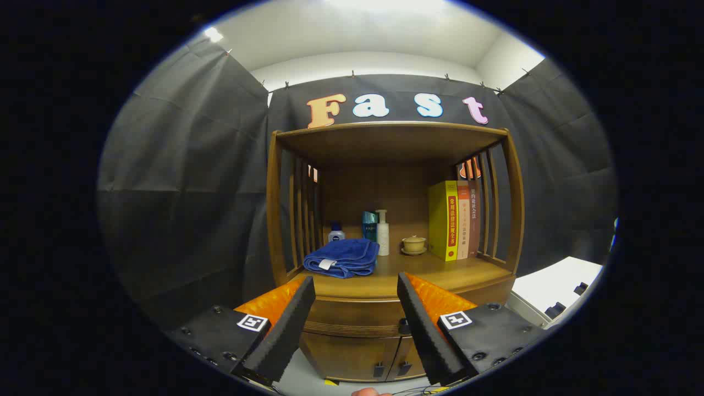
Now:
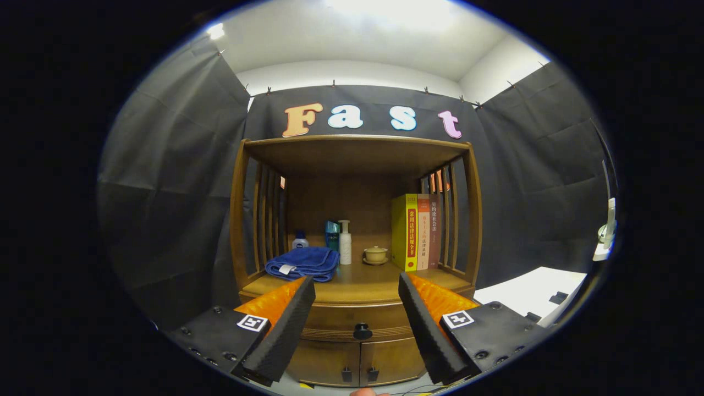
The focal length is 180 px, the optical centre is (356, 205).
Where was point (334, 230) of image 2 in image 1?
[371, 220]
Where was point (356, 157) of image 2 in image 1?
[393, 144]
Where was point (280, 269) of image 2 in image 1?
[320, 264]
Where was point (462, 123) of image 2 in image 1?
[487, 109]
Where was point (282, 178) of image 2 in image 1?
[315, 169]
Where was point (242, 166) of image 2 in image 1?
[276, 158]
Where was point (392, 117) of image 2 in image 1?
[418, 105]
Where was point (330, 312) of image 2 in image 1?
[374, 307]
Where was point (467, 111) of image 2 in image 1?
[490, 97]
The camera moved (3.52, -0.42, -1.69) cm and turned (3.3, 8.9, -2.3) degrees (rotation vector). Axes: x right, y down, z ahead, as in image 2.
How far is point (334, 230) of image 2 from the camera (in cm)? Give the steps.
Same point in image 1: (371, 220)
Lens distortion: small
Corrected for the turn = (371, 220) rotated by (-3.3, -8.9, 2.3) degrees = (342, 231)
Parallax in x = 342 - 334 = 8 px, too small to triangulate
Estimated depth ≈ 61.5 cm
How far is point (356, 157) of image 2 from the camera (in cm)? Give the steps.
Same point in image 1: (393, 144)
Lens distortion: too large to triangulate
Estimated depth ≈ 49.4 cm
